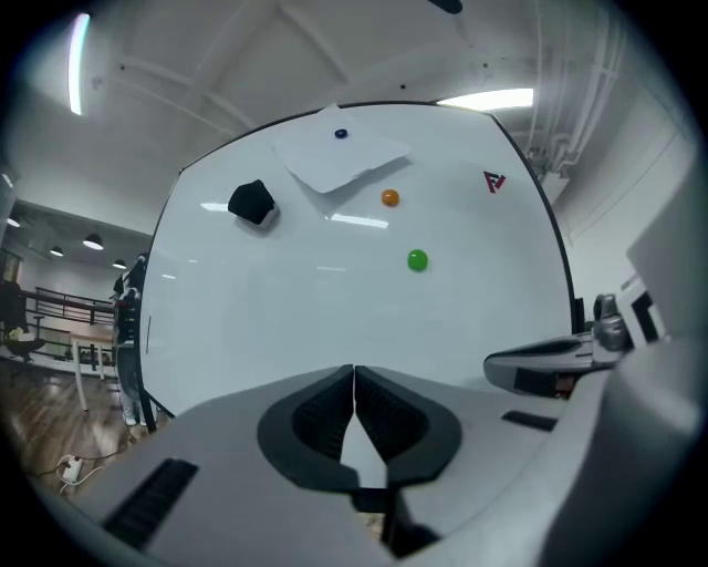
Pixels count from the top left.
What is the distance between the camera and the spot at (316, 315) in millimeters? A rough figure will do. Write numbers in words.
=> two hundred fifty millimetres
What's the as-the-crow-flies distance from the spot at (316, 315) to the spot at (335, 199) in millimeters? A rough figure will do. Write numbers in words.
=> two hundred four millimetres
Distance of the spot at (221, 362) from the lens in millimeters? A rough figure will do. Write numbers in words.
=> two hundred fifty-nine millimetres
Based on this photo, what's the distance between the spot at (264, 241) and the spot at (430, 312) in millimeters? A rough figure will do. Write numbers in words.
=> three hundred ten millimetres
